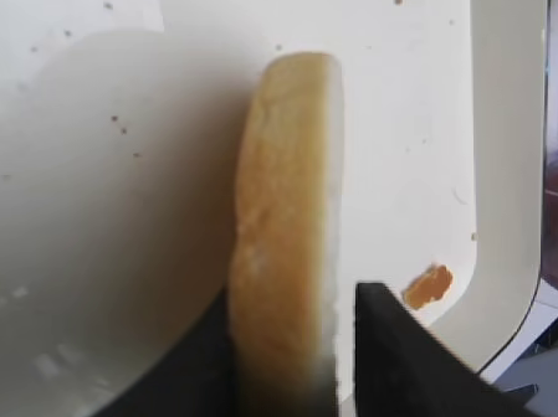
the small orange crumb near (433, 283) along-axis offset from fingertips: 0.103 metres
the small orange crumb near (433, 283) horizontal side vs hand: right
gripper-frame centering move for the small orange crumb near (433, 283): 0.050 metres right / 0.051 metres down
